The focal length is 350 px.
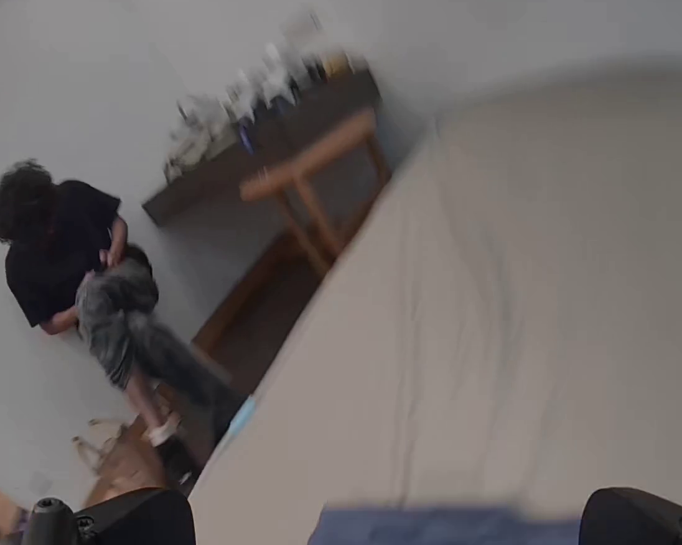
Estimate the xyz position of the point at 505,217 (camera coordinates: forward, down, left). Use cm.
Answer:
(53.8, -9.7, -26.7)

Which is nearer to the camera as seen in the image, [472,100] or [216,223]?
[472,100]

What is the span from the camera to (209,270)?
177.8cm

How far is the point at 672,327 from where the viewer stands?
0.25 metres

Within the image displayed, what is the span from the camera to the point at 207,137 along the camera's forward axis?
4.465 feet

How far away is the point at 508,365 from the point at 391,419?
0.14 meters

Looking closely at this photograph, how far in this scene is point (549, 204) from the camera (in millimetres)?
509

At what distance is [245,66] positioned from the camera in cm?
149.3

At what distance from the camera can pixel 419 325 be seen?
0.44 m

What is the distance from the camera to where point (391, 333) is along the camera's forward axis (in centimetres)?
45.5

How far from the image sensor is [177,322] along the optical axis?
64.08 inches

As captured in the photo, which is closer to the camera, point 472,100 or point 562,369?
point 562,369

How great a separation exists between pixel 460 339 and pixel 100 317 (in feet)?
2.96

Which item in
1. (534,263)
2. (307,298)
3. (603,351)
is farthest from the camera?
(307,298)

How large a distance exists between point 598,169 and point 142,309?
1.29 meters

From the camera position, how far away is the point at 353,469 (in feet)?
1.06

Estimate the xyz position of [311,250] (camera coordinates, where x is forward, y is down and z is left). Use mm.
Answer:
(1326, -82, 111)

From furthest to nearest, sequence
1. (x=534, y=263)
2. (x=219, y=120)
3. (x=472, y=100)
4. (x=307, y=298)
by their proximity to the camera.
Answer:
1. (x=307, y=298)
2. (x=219, y=120)
3. (x=472, y=100)
4. (x=534, y=263)

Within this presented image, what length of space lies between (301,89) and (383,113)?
0.39m

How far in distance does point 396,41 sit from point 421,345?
1.19m

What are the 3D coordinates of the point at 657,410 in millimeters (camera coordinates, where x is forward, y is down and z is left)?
(209, 114, -279)

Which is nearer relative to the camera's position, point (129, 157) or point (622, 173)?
point (622, 173)

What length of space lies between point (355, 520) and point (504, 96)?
1.31 metres
